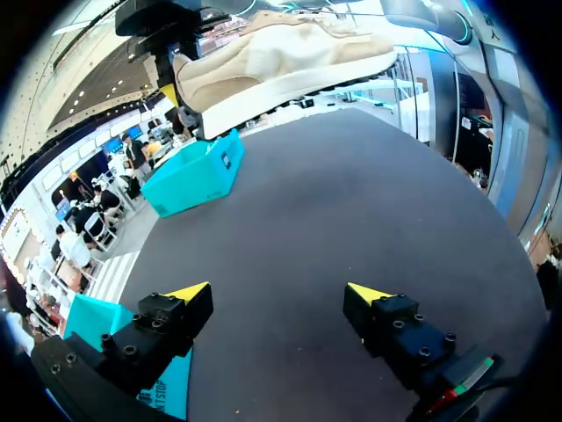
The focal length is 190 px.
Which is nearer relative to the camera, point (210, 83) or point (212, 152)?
point (210, 83)

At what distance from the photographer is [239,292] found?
0.927 ft

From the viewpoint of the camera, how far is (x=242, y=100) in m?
0.15

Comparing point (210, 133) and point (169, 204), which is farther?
point (169, 204)

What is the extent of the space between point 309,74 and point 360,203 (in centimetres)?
26.9

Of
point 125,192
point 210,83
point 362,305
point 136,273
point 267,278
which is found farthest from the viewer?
point 125,192

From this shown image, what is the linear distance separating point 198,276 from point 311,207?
27.3cm

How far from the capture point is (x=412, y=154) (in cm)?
40.9

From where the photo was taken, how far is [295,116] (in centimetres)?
129.9

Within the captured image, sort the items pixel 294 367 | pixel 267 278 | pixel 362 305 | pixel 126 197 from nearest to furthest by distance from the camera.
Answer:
pixel 362 305, pixel 294 367, pixel 267 278, pixel 126 197

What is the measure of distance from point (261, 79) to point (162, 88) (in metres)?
0.12

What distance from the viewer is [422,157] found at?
38.4 centimetres

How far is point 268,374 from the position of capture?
170mm

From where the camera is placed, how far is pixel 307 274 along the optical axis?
270mm

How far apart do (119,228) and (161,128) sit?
3632 mm

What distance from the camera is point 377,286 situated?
0.713 ft

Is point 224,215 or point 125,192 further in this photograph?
point 125,192

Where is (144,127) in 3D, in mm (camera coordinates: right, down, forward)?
(-4945, -3247, 4920)

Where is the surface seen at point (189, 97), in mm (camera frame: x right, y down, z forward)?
(-93, -122, 147)

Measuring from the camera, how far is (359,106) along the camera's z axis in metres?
3.69

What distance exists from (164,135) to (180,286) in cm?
617.4

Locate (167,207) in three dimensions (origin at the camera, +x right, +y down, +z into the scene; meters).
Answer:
(-0.384, -0.026, 0.557)

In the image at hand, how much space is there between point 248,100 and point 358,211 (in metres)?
0.28
